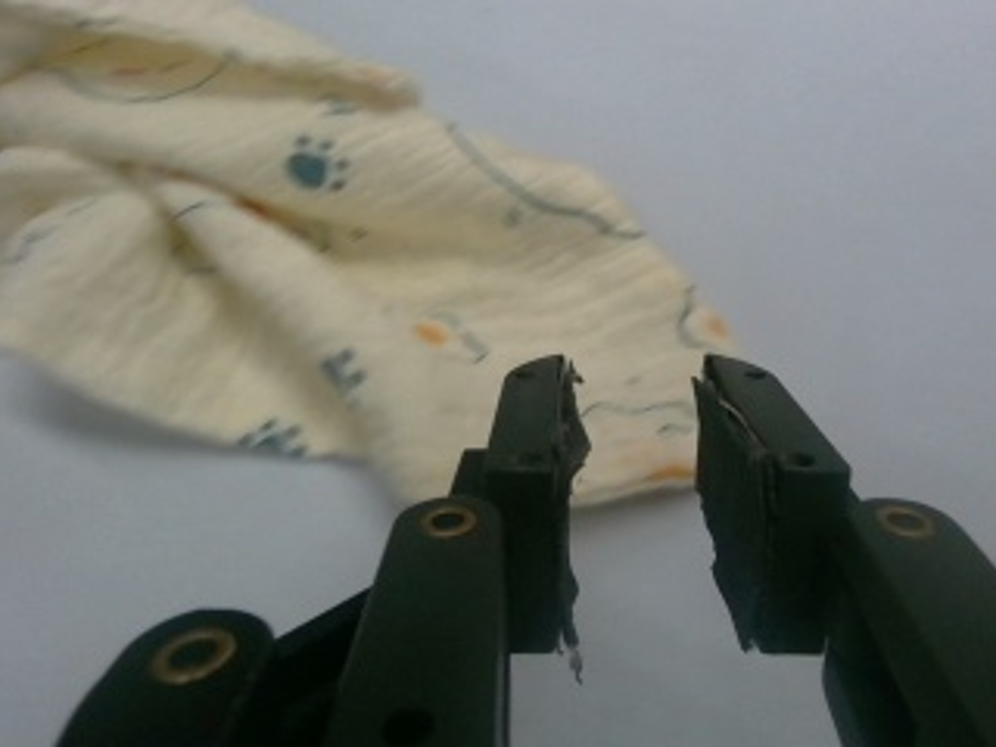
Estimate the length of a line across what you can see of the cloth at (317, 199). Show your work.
Real size ≈ 11.2 cm
Endpoints: (246, 445), (358, 62)
Size in pixels = √((358 - 246)² + (445 - 62)²) = 399 px
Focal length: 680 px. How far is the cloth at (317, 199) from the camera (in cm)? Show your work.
Distance from the camera = focal length × real size / size in pixels = 680 × 11.2 / 399 = 19.1 cm
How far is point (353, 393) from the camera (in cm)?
17.0
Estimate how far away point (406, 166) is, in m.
0.188
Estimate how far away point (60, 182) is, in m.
0.189
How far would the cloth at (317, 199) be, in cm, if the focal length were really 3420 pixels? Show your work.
Distance from the camera = focal length × real size / size in pixels = 3420 × 11.2 / 399 = 96.0 cm
